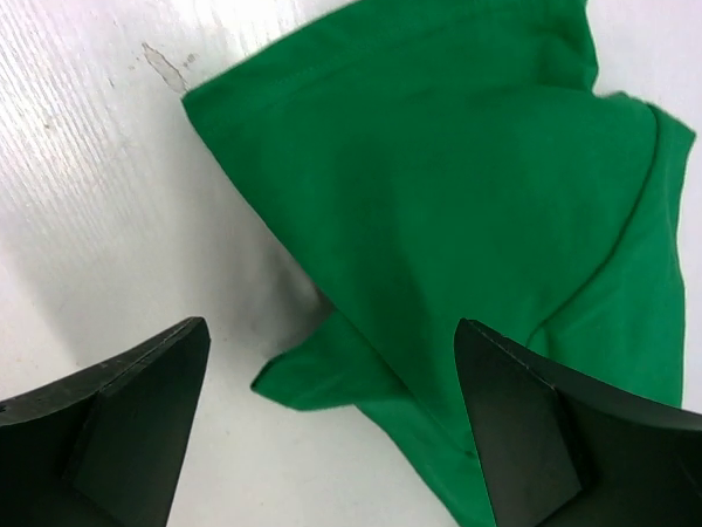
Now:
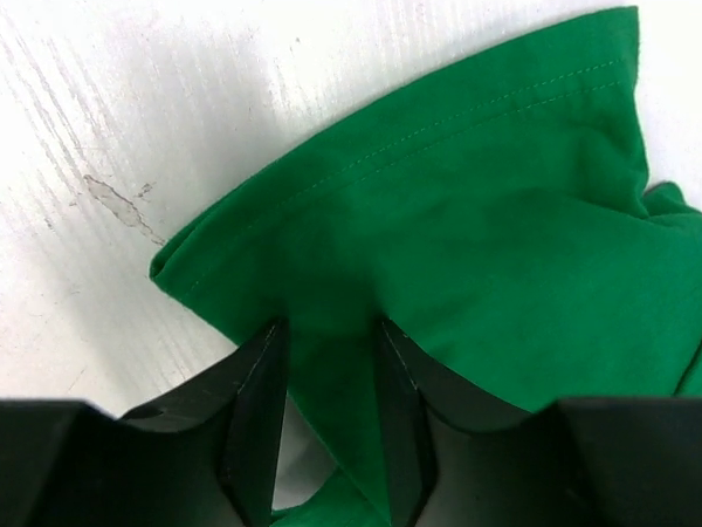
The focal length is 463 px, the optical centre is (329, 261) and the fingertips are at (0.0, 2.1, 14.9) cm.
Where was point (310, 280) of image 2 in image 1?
[319, 143]
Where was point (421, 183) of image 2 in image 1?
[410, 66]
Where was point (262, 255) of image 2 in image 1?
[281, 120]
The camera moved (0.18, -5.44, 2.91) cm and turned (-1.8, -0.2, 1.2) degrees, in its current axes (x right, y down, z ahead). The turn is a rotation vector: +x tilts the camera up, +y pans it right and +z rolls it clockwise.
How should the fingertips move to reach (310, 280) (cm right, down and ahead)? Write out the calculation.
In image 1: (319, 143)
Lens distortion: small
With the camera's turn undone = (319, 143) rotated by (1.8, 0.2, -1.2) degrees = (318, 128)
Shift in y = 128 - 280 = -152 px
Pixels from centre = 128 - 261 = -133 px
Depth = (focal length · move down - pixels from centre · move ahead) / shift = (463 · (-5.44) - (-133) · 2.91) / (-152) = (-2518.72 - (-387.03)) / (-152) = -2131.69 / (-152) = 14.0 cm
Right of the camera = (x - centre x) · depth / focal length = (310 - 329) · 14.0 / 463 = -0.6 cm
Down from the camera = (y - centre y) · depth / focal length = (280 - 261) · 14.0 / 463 = 0.6 cm
From the fingertips = (right, down, depth) - fingertips = (-0.6, 0.6, 14.0) - (0.0, 2.1, 14.9) = (-0.6, -1.5, -0.9) cm
Between the fingers? maybe
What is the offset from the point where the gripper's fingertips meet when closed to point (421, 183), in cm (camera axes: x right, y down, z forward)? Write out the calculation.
In image 1: (410, 66)
Lens distortion: small
With the camera's turn undone = (410, 66) rotated by (1.8, 0.2, -1.2) degrees = (408, 47)
Shift in y = 47 - 183 = -136 px
Pixels from centre = 47 - 261 = -214 px
Depth = (focal length · move down - pixels from centre · move ahead) / shift = (463 · (-5.44) - (-214) · 2.91) / (-136) = (-2518.72 - (-622.74)) / (-136) = -1895.98 / (-136) = 13.9 cm
Right of the camera = (x - centre x) · depth / focal length = (421 - 329) · 13.9 / 463 = 2.8 cm
Down from the camera = (y - centre y) · depth / focal length = (183 - 261) · 13.9 / 463 = -2.3 cm
From the fingertips = (right, down, depth) - fingertips = (2.8, -2.3, 13.9) - (0.0, 2.1, 14.9) = (2.8, -4.4, -1.0) cm
Between the fingers? no
